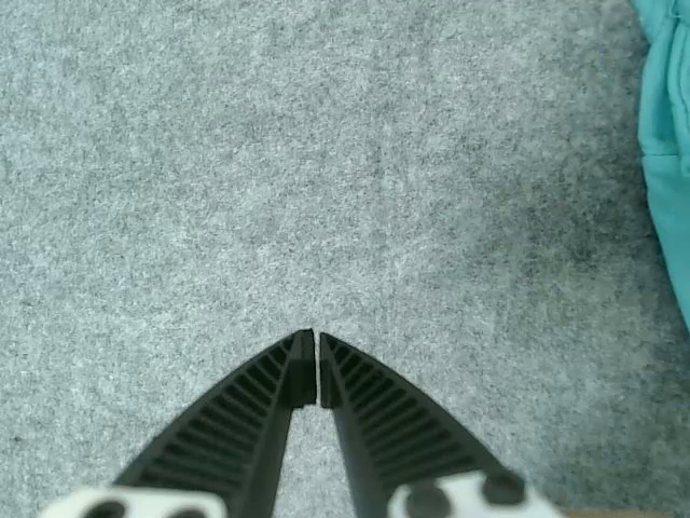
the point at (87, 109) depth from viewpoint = 230 mm.
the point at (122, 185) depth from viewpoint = 230 mm.
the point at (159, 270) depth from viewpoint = 230 mm.
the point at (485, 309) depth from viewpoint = 205 mm.
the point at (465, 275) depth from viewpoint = 205 mm.
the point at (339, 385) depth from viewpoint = 110 mm.
